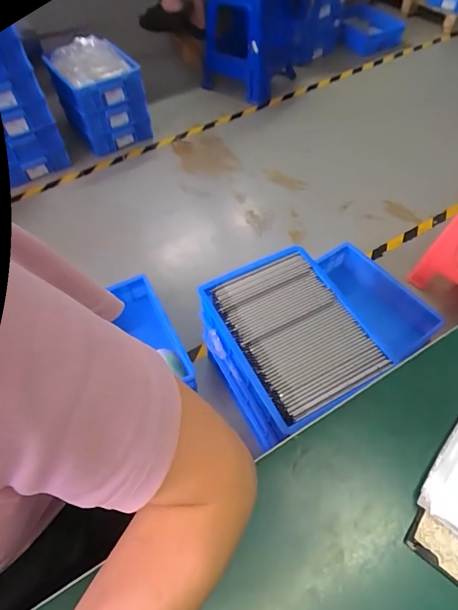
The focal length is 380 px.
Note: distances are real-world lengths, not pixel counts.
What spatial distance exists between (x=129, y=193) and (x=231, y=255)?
1.422 ft

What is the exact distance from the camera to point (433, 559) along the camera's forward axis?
0.26 meters

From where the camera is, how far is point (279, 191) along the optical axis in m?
1.41

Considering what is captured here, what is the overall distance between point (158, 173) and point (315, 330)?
0.89 meters

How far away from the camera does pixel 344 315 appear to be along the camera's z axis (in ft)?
2.85

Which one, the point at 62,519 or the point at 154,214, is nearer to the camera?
the point at 62,519

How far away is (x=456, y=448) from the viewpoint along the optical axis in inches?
11.56

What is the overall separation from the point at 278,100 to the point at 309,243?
0.75 meters

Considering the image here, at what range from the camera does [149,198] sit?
1356 mm

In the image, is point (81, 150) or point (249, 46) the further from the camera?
point (81, 150)

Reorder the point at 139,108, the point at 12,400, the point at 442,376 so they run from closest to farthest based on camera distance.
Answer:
the point at 12,400, the point at 442,376, the point at 139,108

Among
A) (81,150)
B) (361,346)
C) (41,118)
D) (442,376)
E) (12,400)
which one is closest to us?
(12,400)

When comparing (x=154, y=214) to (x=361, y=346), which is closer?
(x=361, y=346)

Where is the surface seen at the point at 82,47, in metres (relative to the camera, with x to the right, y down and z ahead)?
(-0.466, -0.819, 1.201)

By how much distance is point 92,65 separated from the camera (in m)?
1.22

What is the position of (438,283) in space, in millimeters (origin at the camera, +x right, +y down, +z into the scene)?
(682, -69, 1230)

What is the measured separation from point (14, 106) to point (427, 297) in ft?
4.76

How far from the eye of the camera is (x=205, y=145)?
147.0 centimetres

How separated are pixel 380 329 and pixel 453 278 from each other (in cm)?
28.9

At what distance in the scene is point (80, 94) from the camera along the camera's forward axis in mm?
1240

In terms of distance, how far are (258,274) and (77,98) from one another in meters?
0.91

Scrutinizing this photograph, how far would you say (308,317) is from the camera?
875mm

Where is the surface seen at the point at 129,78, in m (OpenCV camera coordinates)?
(-0.324, -0.739, 1.233)
